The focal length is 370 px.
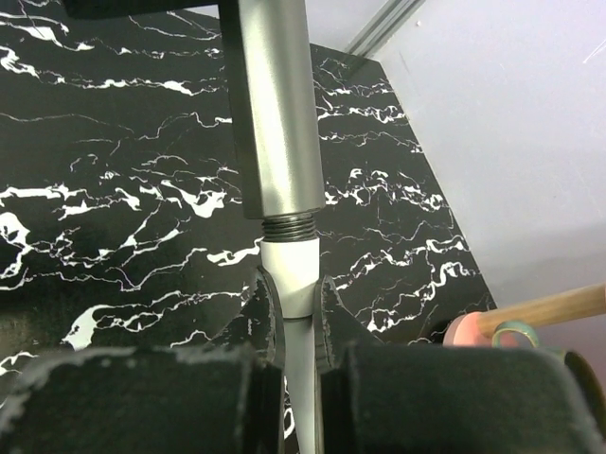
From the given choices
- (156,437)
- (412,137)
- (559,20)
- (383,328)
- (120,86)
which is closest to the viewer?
(156,437)

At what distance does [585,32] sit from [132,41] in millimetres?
509

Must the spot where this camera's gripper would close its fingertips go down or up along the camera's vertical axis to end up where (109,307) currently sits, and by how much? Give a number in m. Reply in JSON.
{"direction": "down", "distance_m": 0.033}

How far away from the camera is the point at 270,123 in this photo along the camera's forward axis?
0.416 feet

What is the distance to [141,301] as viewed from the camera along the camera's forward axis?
264 mm

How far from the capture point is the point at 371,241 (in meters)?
0.443

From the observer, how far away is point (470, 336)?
43.4 cm

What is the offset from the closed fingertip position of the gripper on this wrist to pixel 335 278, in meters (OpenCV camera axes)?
(0.032, 0.030, 0.236)

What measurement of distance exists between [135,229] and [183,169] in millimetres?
73

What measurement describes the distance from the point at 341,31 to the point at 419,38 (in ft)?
0.422

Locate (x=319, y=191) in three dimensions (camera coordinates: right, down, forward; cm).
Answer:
(0.5, -1.4, 13.5)

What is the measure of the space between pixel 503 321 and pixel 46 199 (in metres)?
0.462

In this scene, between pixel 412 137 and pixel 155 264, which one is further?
pixel 412 137

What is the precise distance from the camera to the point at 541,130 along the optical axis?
48.6 centimetres

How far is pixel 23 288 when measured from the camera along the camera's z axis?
0.226 metres

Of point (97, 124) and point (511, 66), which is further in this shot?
point (511, 66)

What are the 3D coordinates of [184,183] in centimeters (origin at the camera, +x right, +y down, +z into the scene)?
(-10.7, -4.2, 32.3)

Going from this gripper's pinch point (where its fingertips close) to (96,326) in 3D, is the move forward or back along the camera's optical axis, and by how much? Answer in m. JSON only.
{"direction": "forward", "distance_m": 0.092}

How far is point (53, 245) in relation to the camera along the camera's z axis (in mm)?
245

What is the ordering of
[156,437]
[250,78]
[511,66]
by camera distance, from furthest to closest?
[511,66] → [250,78] → [156,437]

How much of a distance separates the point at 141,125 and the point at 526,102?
0.480 m

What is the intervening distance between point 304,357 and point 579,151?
48.9 cm

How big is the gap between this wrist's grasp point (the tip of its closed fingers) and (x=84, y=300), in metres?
0.175

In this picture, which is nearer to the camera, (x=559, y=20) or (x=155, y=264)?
(x=155, y=264)

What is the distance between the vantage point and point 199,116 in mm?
362

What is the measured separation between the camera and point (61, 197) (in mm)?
259

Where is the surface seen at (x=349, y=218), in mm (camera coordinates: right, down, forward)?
(50, -14, 435)
